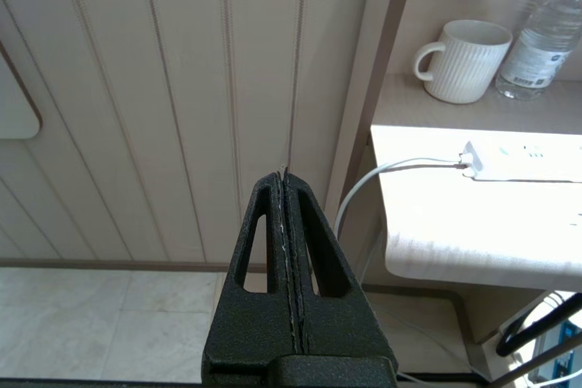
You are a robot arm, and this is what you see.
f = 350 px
**Question:** Looking at the mug at (472, 47), how wide is it? [millimetres]
**Answer:** 98

